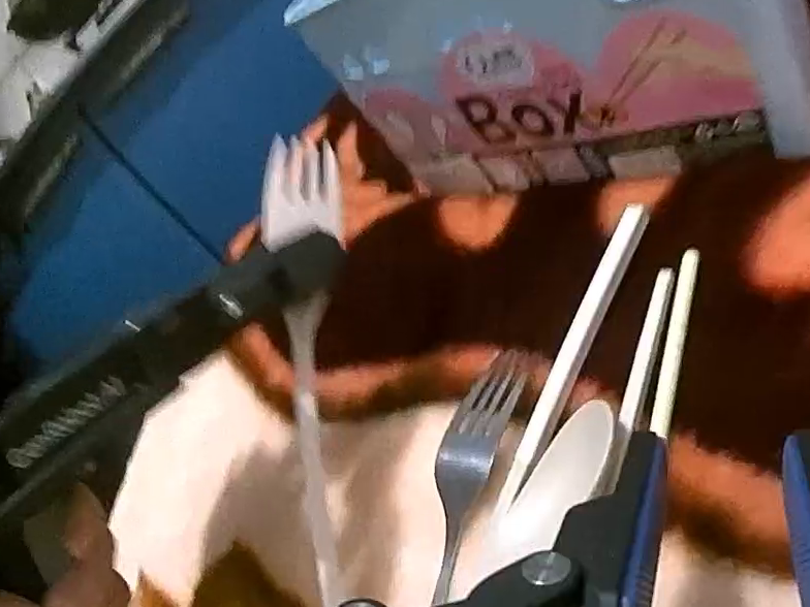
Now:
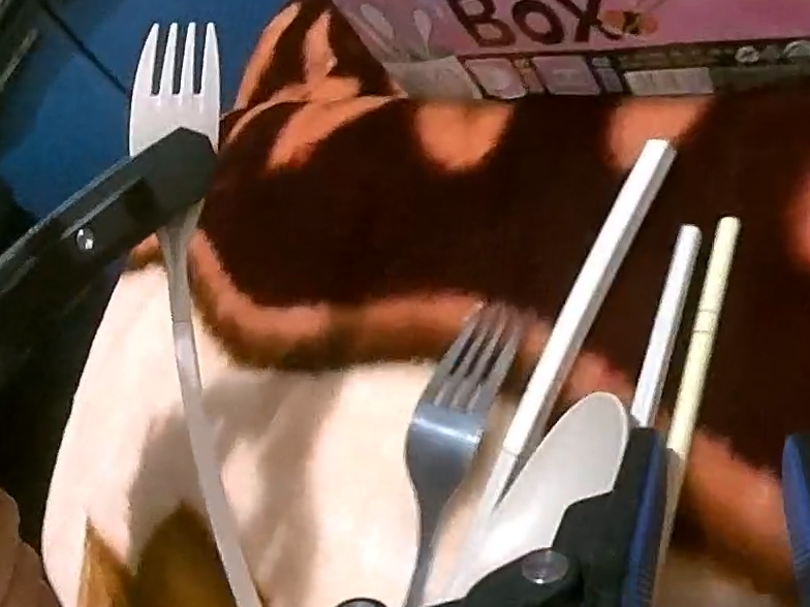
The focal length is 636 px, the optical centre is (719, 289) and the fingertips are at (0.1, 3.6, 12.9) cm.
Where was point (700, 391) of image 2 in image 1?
[672, 396]
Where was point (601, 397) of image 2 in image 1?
[592, 410]
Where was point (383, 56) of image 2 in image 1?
[407, 158]
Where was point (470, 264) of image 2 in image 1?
[487, 322]
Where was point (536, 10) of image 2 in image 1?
[530, 111]
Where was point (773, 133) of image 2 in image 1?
[731, 195]
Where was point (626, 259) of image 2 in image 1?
[612, 303]
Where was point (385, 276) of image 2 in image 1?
[416, 338]
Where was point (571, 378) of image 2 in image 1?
[570, 401]
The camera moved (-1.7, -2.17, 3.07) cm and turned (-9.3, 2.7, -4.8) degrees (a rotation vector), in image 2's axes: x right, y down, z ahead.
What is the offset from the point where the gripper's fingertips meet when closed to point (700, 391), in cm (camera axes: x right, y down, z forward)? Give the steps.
Same point in image 1: (672, 396)
Lens distortion: small
With the camera's turn undone = (672, 396) rotated by (9.3, -2.7, 4.8) degrees = (638, 287)
Parallax in y = 287 − 391 = -104 px
Pixels from centre = 287 − 289 = -2 px
Depth = (focal length × move down − pixels from centre × move ahead) / parallax = (636 × (-2.17) − (-2) × 3.07) / (-104) = (-1380.12 − (-6.14)) / (-104) = -1373.98 / (-104) = 13.2 cm
Right of the camera = (x − centre x) × depth / focal length = (700 − 719) × 13.2 / 636 = -0.4 cm
Down from the camera = (y − centre y) × depth / focal length = (391 − 289) × 13.2 / 636 = 2.1 cm
From the fingertips = (right, down, depth) − fingertips = (-0.4, 2.1, 13.2) − (0.1, 3.6, 12.9) = (-0.5, -1.5, 0.3) cm
Between the fingers? maybe
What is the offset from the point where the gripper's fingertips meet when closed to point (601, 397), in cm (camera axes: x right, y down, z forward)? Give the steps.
Same point in image 1: (592, 410)
Lens distortion: small
With the camera's turn undone = (592, 410) rotated by (9.3, -2.7, 4.8) degrees = (557, 294)
Parallax in y = 294 − 397 = -103 px
Pixels from centre = 294 − 289 = 5 px
Depth = (focal length × move down − pixels from centre × move ahead) / parallax = (636 × (-2.17) − 5 × 3.07) / (-103) = (-1380.12 − 15.35) / (-103) = -1395.47 / (-103) = 13.5 cm
Right of the camera = (x − centre x) × depth / focal length = (601 − 719) × 13.5 / 636 = -2.5 cm
Down from the camera = (y − centre y) × depth / focal length = (397 − 289) × 13.5 / 636 = 2.3 cm
From the fingertips = (right, down, depth) − fingertips = (-2.5, 2.3, 13.5) − (0.1, 3.6, 12.9) = (-2.6, -1.3, 0.6) cm
Between the fingers? maybe
